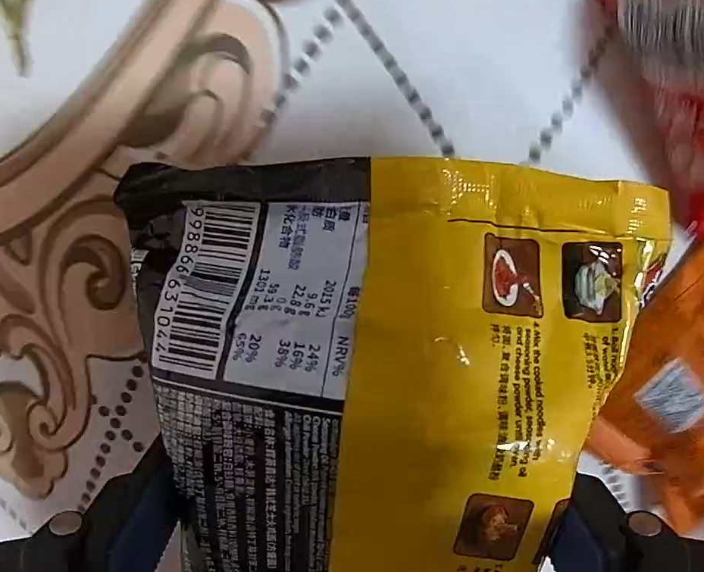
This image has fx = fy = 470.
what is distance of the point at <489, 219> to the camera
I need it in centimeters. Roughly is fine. 8
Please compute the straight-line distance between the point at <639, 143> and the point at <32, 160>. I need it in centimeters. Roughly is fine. 18
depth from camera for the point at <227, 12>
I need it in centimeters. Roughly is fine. 11
